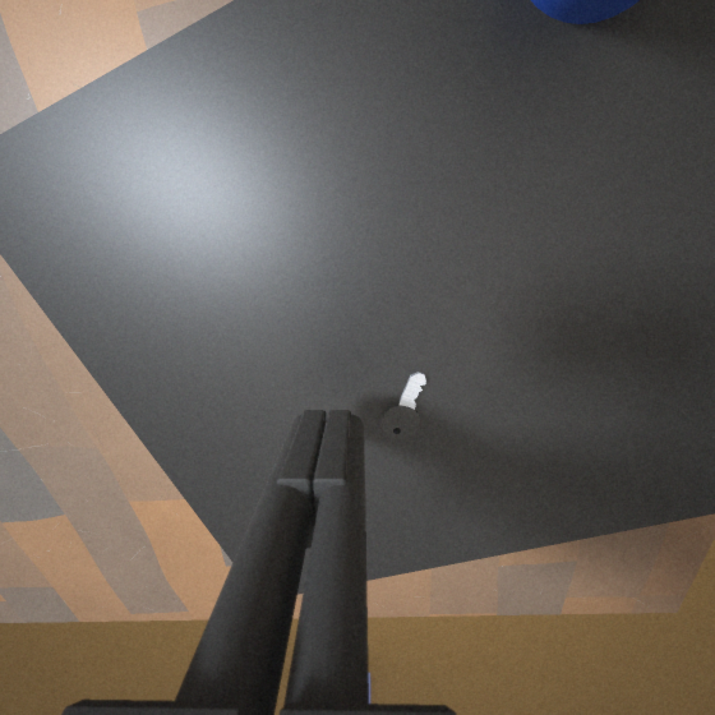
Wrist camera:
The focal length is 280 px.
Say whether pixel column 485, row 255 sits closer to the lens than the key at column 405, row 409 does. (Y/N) Y.
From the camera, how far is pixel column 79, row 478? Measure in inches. 6.6 inches.
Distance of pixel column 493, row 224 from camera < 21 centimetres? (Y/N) Y.
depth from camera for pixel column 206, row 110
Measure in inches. 4.0 inches.
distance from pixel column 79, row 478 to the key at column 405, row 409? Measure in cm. 20.0 centimetres.
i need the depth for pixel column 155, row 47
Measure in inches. 3.7 inches.
